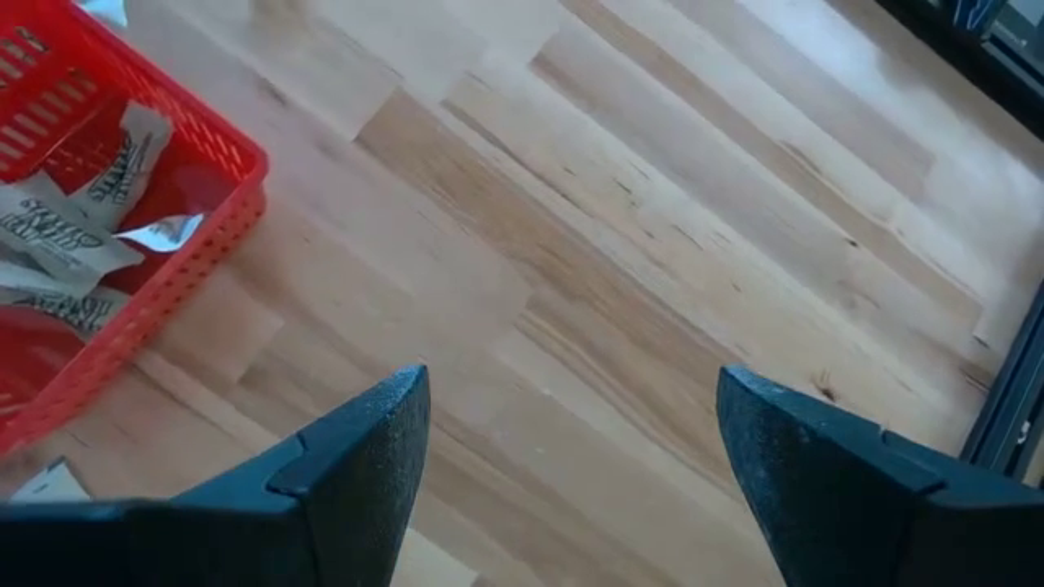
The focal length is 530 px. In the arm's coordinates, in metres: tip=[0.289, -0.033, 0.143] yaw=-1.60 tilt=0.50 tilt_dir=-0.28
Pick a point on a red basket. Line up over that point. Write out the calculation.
Red basket: pixel (74, 74)
Going straight down, the gripper lands at: (508, 371)
Gap right in the picture ≈ -0.190 m
Gap up in the picture ≈ 0.126 m
Picture right, in the arm's axes = (cos(yaw), sin(yaw)) = (cos(-1.60), sin(-1.60)) = (-0.029, -1.000)
Picture up, in the arm's axes = (-sin(yaw), cos(yaw)) = (1.000, -0.029)
Move = gap right · picture right + gap up · picture up = -0.190 · (-0.029, -1.000) + 0.126 · (1.000, -0.029) = (0.132, 0.186) m
Goal = tip + move = (0.289, -0.033) + (0.132, 0.186) = (0.421, 0.153) m
Distance to move = √(0.132² + 0.186²) = 0.228 m
Already lined up (within 0.02 m)? 0.228 ≥ 0.02, so no
